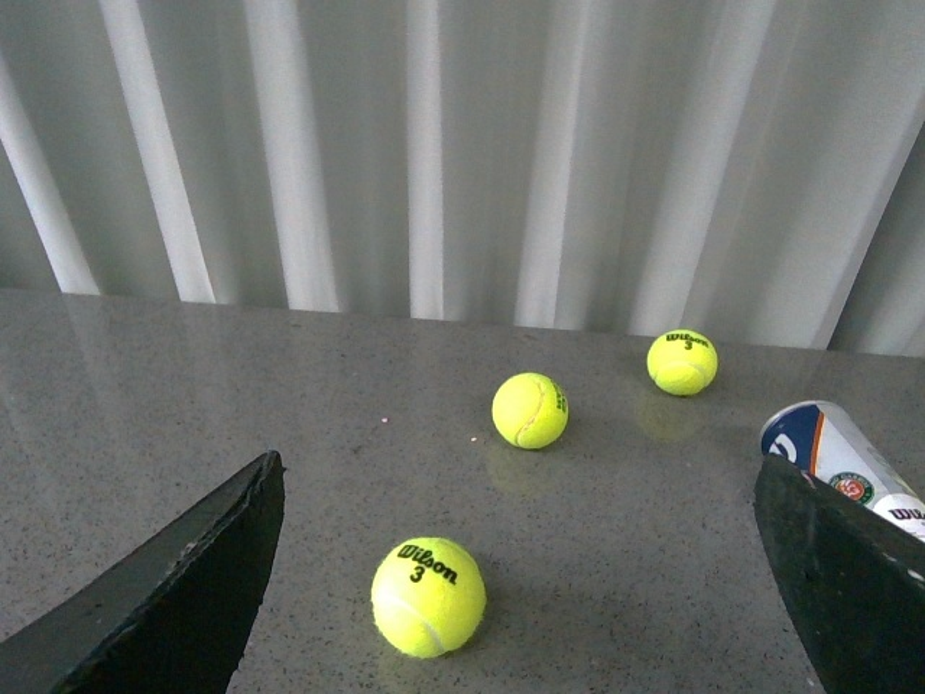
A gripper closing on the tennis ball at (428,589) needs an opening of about 7 cm.
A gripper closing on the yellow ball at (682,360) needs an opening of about 7 cm.
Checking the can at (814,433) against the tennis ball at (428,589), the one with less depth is the tennis ball.
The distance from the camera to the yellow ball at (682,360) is 58 cm.
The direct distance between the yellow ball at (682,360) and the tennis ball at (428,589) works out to 37 cm.
